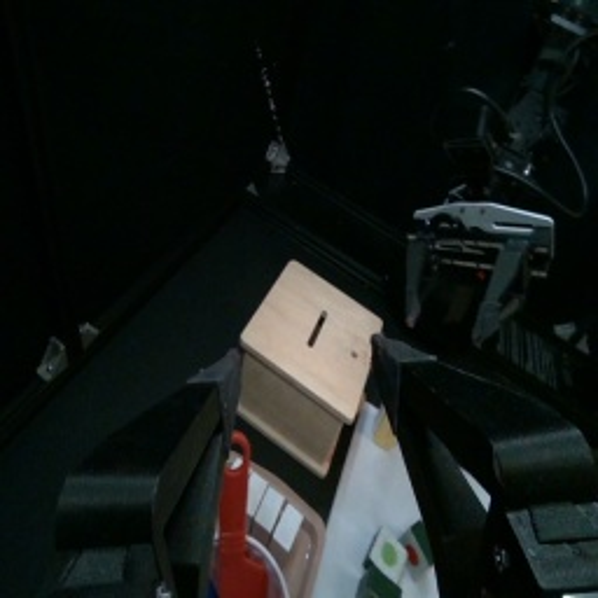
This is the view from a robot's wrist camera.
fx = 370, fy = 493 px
[request] how far away is pixel (38,342) from the camera in this shot
Give it in m.
[reply] 0.394m.
[request] Find the depth of pixel (197,160). Give it in m.
[reply] 0.562m.
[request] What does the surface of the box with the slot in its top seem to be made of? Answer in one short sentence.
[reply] It seems to be made of light-coloured wood.
[request] How much farther off is the wooden box located at (311,365) than pixel (26,103), in m?
[reply] 0.125m.
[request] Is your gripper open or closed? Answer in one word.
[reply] Open
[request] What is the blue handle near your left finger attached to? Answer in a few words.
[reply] The handle there is red, not blue.
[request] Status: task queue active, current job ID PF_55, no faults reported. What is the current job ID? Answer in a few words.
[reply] Job ID PF_55
